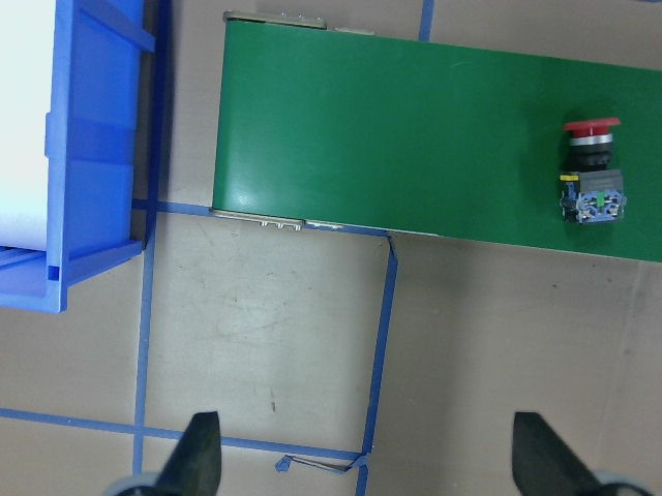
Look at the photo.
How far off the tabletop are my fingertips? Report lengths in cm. 31.6cm
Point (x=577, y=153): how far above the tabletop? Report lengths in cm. 7.8cm
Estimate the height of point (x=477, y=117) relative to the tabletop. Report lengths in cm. 6.9cm
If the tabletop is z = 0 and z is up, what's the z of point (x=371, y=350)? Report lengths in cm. 0.0cm
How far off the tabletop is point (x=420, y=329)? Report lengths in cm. 0.0cm
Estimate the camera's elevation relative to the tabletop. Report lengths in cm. 46.6cm
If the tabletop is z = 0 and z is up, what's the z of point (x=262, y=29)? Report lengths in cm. 6.9cm
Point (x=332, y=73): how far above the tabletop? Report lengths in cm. 6.9cm
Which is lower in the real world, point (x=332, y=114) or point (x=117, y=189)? point (x=117, y=189)
